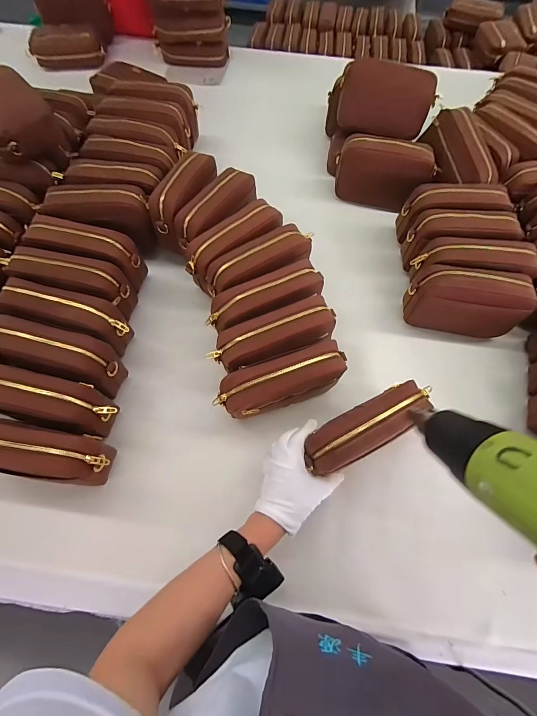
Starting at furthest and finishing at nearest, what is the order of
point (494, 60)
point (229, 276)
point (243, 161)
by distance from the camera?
point (494, 60), point (243, 161), point (229, 276)

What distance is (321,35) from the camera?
45.97 inches

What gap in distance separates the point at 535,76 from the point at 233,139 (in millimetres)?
700

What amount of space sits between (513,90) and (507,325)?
1.757 feet

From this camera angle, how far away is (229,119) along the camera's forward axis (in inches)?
33.15

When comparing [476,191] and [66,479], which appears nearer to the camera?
[66,479]

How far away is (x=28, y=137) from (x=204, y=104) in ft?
1.499

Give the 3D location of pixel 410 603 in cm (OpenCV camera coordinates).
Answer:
(20.4, 35.5, 47.4)

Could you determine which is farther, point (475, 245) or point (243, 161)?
point (243, 161)

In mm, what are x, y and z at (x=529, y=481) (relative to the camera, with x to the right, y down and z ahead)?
(186, 88, 234)

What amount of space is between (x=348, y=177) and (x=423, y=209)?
0.594 feet

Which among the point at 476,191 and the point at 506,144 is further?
the point at 506,144

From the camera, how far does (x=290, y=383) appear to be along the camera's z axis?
483 mm

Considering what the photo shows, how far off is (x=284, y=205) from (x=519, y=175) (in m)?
0.460

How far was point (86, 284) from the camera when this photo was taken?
0.543 m

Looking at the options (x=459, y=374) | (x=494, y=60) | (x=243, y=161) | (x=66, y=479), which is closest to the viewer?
(x=66, y=479)

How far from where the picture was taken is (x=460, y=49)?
3.666 ft

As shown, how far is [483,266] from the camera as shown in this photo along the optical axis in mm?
556

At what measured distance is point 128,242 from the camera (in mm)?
570

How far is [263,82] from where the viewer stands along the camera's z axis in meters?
0.895

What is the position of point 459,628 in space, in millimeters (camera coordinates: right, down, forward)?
(269, 381, 463)

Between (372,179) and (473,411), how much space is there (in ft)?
1.663

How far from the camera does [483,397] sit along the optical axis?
1.989ft
